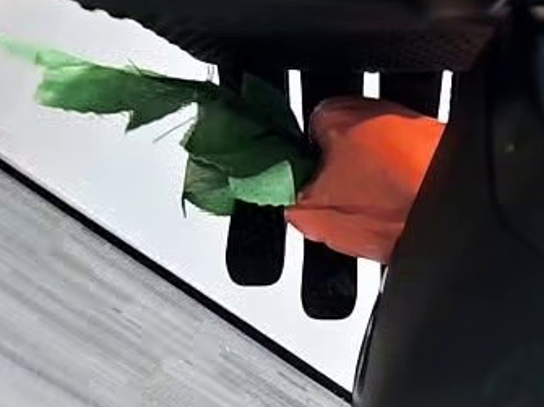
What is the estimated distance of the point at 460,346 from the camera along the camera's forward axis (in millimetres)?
63

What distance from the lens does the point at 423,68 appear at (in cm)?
7.8

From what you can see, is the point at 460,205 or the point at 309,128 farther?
the point at 309,128

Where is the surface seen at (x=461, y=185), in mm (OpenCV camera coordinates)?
(23, -2, 57)

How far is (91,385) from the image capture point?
1.285m

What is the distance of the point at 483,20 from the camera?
2.05 inches

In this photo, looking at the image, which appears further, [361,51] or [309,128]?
[309,128]

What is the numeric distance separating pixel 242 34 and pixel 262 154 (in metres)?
0.044

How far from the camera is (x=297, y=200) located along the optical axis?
0.367 ft

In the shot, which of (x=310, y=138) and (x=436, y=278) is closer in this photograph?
(x=436, y=278)

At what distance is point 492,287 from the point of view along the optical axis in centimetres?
5.7

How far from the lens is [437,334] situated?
64mm

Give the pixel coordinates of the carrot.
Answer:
(374, 171)

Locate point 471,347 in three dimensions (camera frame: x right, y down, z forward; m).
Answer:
(0.026, 0.019, 0.062)

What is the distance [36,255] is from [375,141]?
1621 millimetres

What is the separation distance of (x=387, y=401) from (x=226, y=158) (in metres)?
0.061

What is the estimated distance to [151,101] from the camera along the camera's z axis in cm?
11.7
